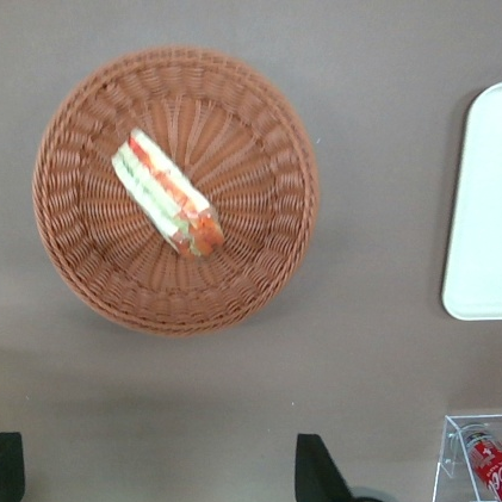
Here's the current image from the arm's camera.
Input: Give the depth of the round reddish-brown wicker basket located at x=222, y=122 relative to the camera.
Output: 49.2 cm
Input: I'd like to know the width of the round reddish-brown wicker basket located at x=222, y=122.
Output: 29.0 cm
